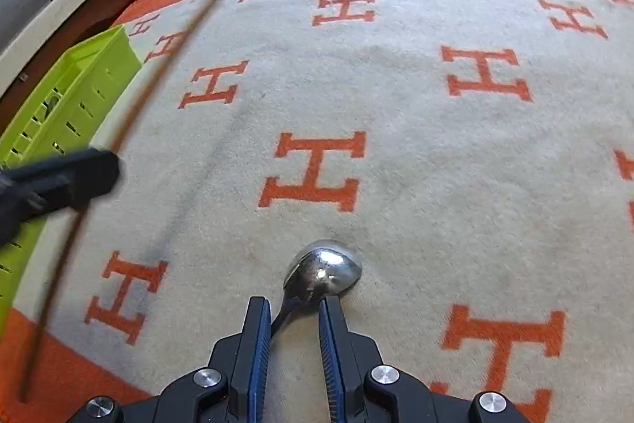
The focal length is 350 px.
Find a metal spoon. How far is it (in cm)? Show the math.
Pixel: (326, 269)
Edges: (293, 260), (318, 300)
Size in pixels = sqrt((318 - 293)^2 + (300 - 260)^2) = 47 px
Real size ≈ 1.9 cm
Distance = focal length * real size / size in pixels = 350 * 1.9 / 47 = 14.1 cm
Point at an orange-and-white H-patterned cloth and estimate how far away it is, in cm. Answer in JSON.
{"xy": [482, 113], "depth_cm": 14.7}
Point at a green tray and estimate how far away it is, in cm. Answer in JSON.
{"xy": [57, 120], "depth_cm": 22.1}
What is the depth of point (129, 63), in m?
0.275
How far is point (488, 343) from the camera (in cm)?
10.3
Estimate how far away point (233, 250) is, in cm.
15.6
